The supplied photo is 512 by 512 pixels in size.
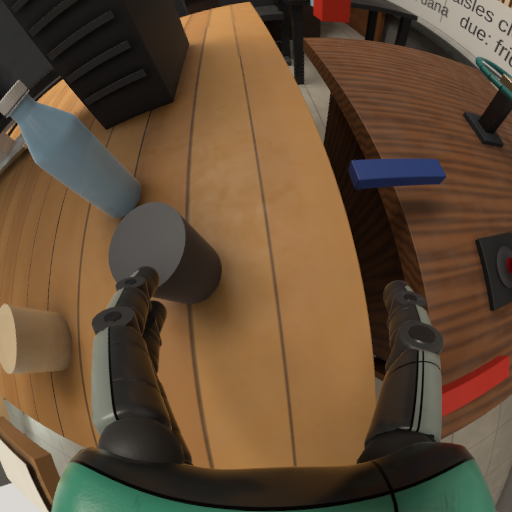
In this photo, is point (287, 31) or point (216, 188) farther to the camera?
point (287, 31)

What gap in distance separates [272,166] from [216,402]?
269 millimetres

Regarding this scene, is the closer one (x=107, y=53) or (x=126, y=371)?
(x=126, y=371)

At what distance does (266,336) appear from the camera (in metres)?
0.209

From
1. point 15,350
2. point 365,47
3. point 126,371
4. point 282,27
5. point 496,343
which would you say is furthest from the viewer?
point 282,27

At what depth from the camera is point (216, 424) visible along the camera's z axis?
18.9cm

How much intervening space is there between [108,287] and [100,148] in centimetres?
16.8

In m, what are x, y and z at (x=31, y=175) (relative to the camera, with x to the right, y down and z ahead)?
(-0.611, -0.219, 0.382)

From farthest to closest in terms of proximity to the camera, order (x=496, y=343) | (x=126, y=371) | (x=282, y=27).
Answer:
(x=282, y=27) → (x=496, y=343) → (x=126, y=371)

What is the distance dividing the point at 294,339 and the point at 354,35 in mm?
3415

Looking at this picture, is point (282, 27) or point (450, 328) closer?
point (450, 328)

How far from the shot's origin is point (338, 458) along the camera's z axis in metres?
0.160

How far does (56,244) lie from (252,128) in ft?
1.211

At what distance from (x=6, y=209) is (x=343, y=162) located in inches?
42.44

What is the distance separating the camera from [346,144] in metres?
0.603

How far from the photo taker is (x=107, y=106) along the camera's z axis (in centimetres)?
29.7

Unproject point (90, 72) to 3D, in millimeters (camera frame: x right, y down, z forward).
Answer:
(-271, -301, 218)

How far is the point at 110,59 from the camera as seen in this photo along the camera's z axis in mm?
212

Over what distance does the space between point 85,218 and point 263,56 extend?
459 millimetres

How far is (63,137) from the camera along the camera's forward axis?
0.138 metres

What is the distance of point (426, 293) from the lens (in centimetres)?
23.1

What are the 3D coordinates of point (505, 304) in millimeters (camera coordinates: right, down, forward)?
(372, 72, 189)

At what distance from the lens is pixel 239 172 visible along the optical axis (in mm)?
265
